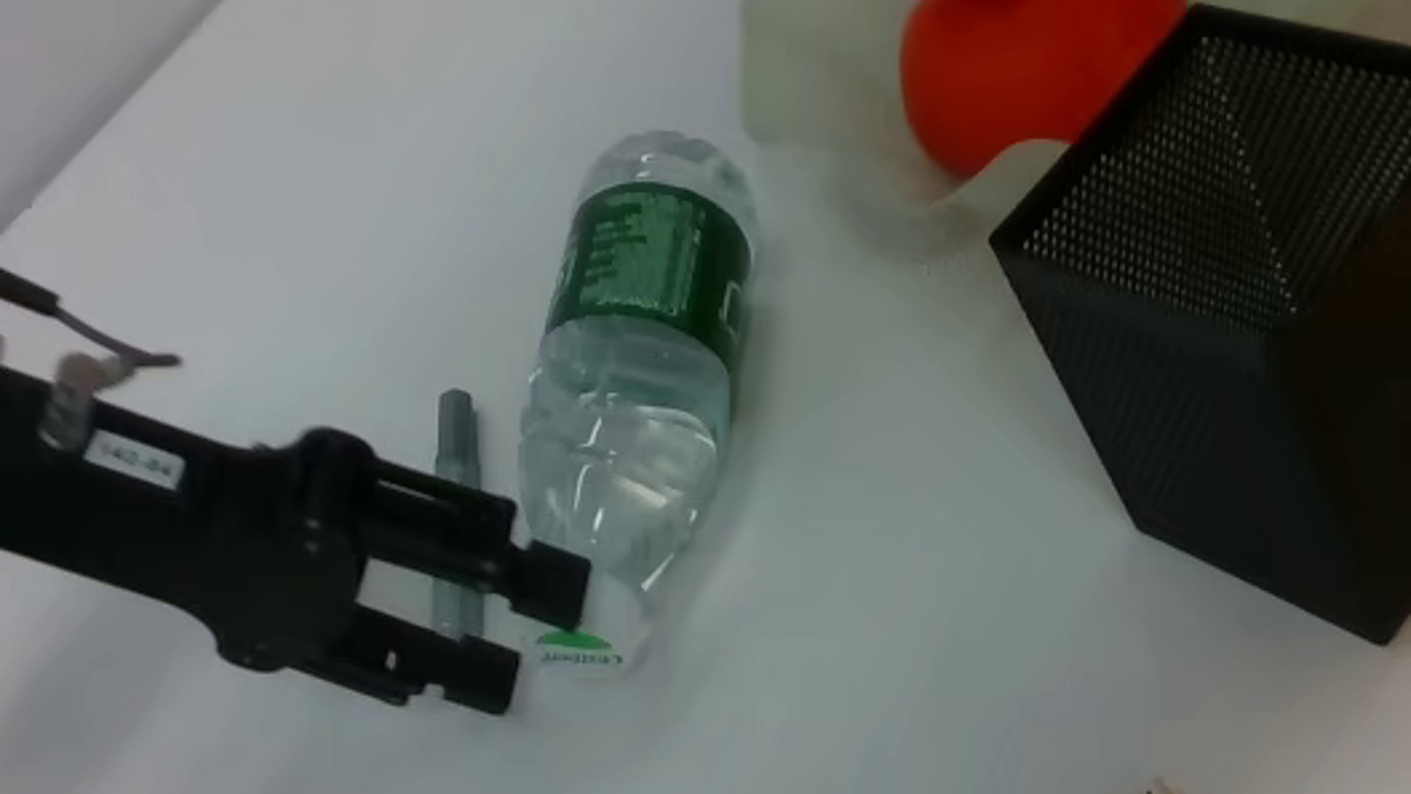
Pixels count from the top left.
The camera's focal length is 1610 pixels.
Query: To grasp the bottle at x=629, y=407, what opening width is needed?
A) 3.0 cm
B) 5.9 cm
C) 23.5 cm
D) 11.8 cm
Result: B)
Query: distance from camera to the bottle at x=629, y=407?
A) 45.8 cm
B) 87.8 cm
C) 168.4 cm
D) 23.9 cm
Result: A)
